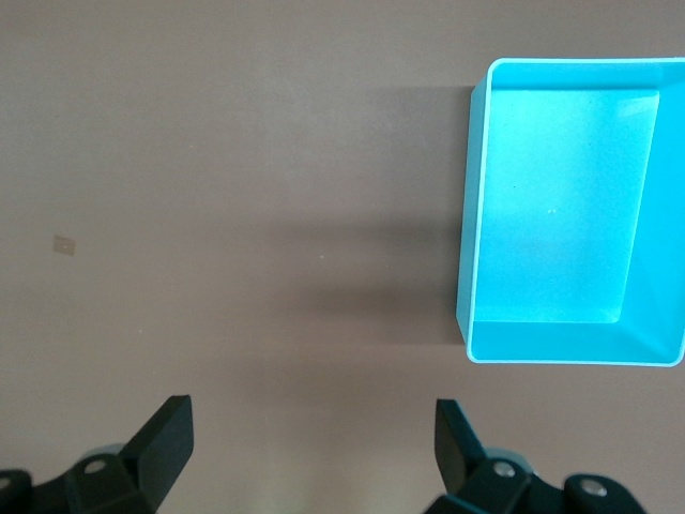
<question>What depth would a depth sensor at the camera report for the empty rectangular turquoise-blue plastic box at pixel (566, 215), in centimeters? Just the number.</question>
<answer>52.5</answer>
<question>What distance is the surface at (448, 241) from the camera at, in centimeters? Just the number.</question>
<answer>54.1</answer>
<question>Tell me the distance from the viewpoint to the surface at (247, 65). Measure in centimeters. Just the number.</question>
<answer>49.9</answer>
